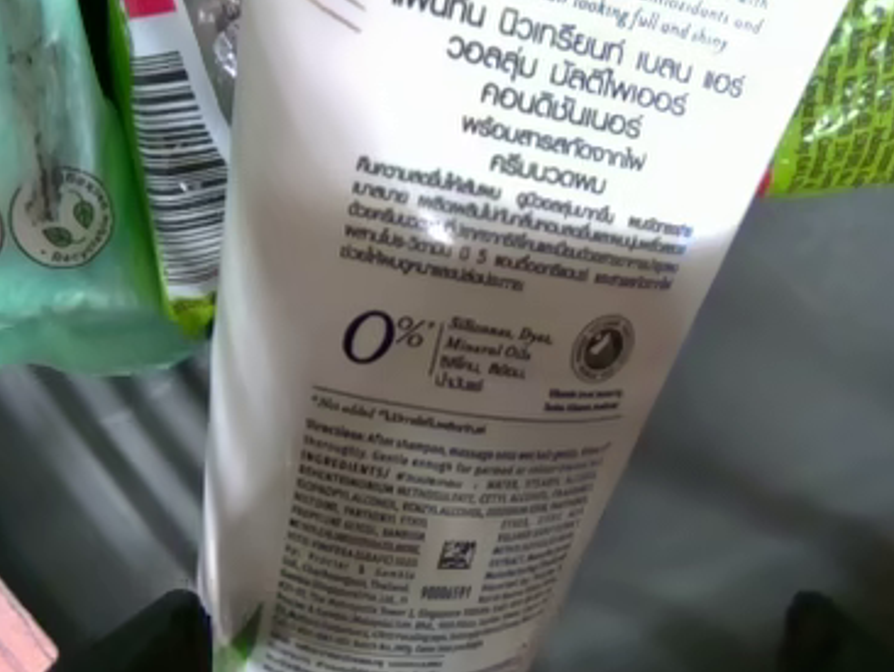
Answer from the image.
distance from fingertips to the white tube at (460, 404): 3 cm
